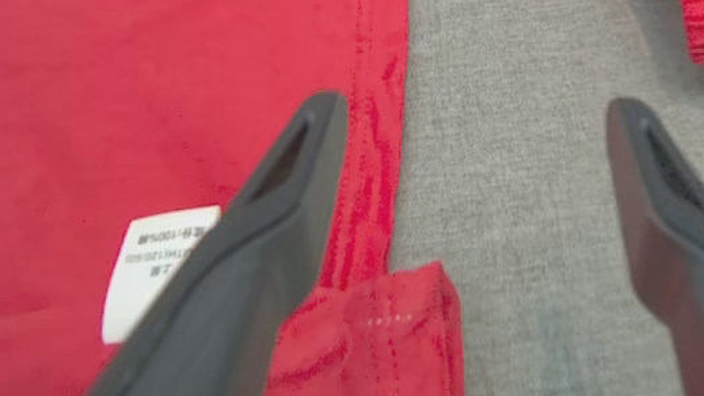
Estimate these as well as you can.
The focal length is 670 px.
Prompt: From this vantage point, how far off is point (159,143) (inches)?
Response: Around 8.5 inches.

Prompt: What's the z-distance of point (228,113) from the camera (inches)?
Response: About 8.4 inches from the camera.

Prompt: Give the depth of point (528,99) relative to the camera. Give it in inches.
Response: I'd say 7.7 inches.

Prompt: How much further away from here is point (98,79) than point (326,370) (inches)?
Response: Approximately 2.8 inches.

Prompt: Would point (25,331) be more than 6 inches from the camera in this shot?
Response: yes

